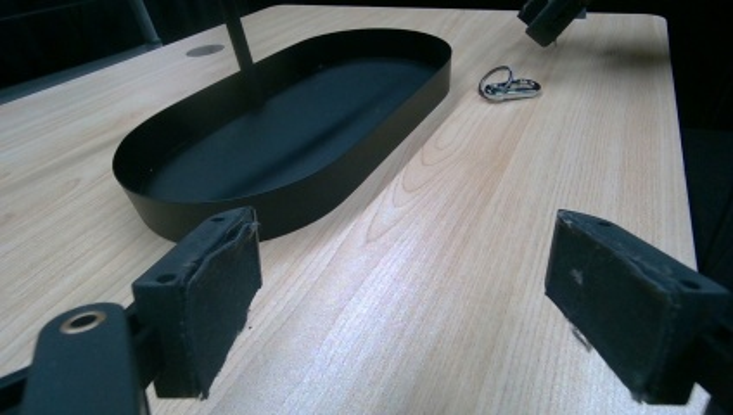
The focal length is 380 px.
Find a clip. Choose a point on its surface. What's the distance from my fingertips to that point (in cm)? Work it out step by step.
Where the fingertips would meet: at (398, 232), depth ≈ 11.4 cm
Clip: at (516, 89), depth ≈ 31.0 cm
Ahead = object depth - fingertip depth = 31.0 - 11.4 = 19.6 cm
Right of the fingertips ≈ 11.4 cm
Down from the fingertips ≈ -10.6 cm
Straight-line distance = √(ahead² + right² + down²) = √(19.6² + 11.4² + (-10.6)²) = 25.0 cm
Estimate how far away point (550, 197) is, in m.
0.205
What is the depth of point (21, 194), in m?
0.254
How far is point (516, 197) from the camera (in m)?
0.208
